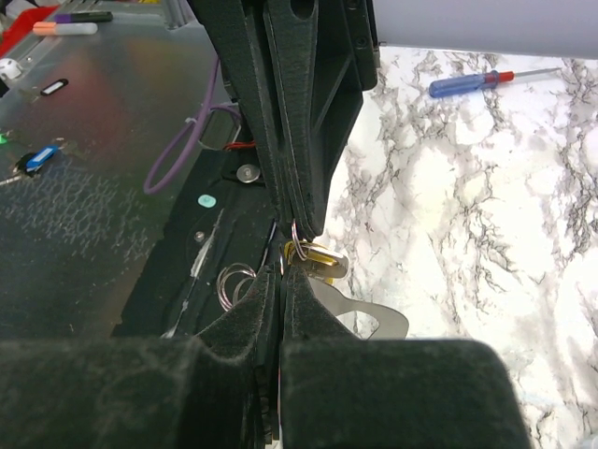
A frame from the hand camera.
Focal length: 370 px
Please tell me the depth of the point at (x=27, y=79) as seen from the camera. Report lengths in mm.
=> 615 mm
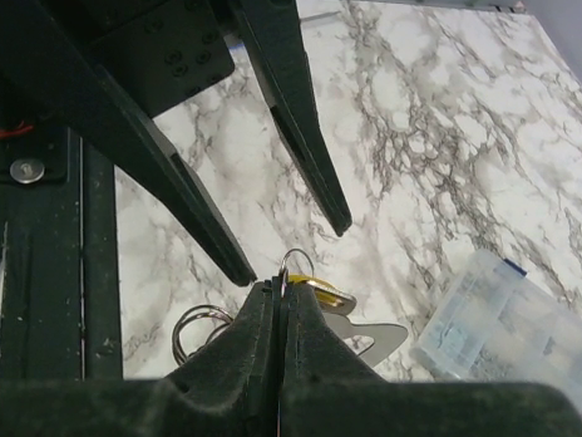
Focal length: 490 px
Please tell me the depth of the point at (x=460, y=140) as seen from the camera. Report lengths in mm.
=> 637 mm
